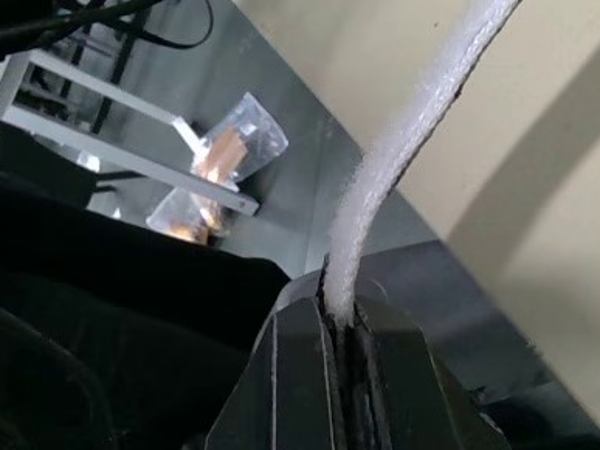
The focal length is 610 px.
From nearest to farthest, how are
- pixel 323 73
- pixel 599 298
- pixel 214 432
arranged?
pixel 214 432
pixel 599 298
pixel 323 73

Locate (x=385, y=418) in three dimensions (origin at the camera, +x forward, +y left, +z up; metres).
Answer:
(0.064, -0.009, -0.021)

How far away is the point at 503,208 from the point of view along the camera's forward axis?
0.135 metres

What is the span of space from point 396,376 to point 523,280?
0.067 metres

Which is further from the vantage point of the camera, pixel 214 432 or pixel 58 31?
pixel 58 31

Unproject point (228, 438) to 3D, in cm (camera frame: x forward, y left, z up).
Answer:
(6.5, 0.8, -2.4)

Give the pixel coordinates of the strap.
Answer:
[444,83]

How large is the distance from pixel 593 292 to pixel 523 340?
1.7cm

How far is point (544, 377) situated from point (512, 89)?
6.6 centimetres

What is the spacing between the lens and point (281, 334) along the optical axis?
0.252 ft

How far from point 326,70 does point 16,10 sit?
0.133 meters

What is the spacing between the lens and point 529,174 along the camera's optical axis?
0.133m

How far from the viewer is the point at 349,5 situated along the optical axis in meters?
0.206

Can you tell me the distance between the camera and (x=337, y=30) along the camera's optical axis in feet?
0.681

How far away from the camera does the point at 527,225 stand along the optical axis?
0.424ft

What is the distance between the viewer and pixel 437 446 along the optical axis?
0.202ft

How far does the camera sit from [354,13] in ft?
0.664

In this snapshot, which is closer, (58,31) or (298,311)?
(298,311)
